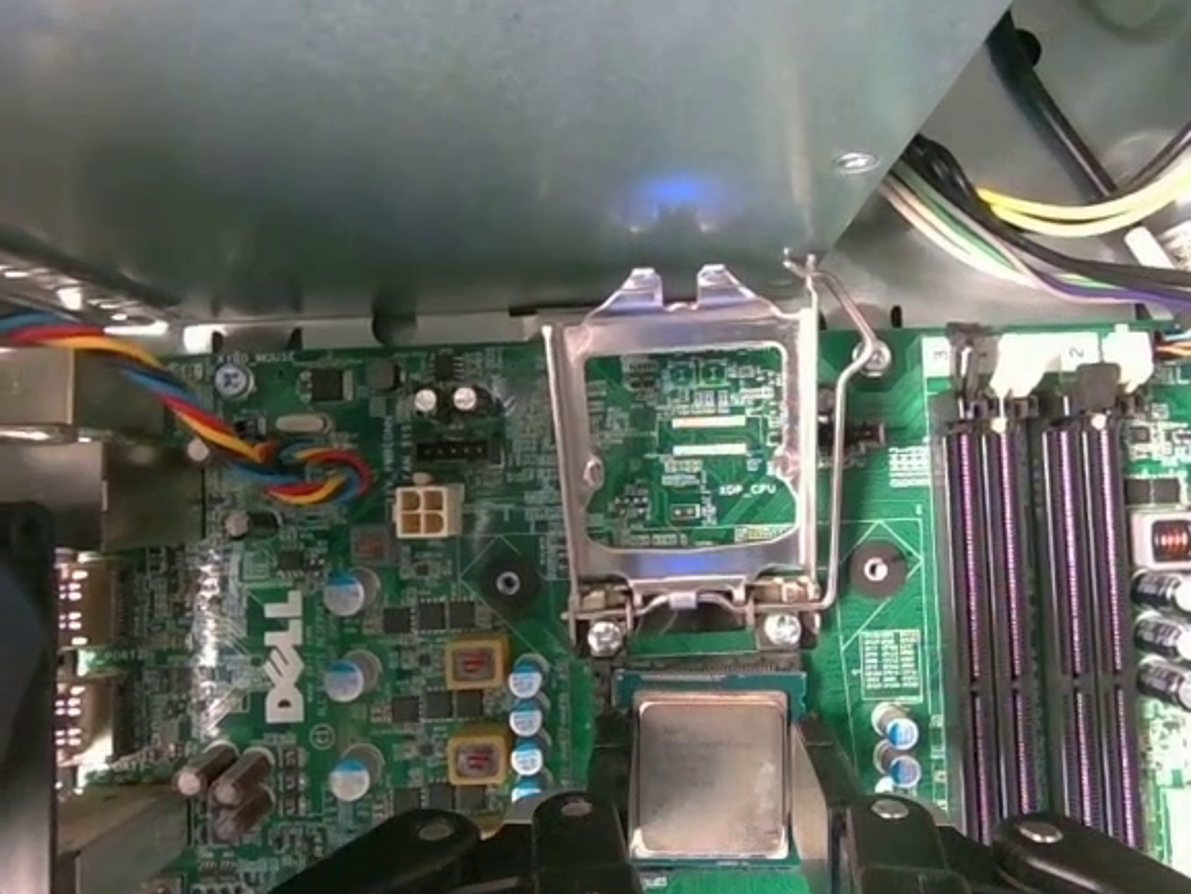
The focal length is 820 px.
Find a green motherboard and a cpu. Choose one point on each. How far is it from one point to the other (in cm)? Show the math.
Green motherboard: pixel (909, 657), depth ≈ 16.6 cm
Cpu: pixel (713, 762), depth ≈ 15.8 cm
Difference across the image ≈ 4.4 cm
Depth difference = 16.6 - 15.8 = 0.8 cm
Straight-line distance = √(difference across the image² + depth difference²) = √(4.4² + 0.8²) = 4.5 cm
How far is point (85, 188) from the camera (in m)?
0.101
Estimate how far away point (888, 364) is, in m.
0.167
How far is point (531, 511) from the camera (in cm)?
16.6
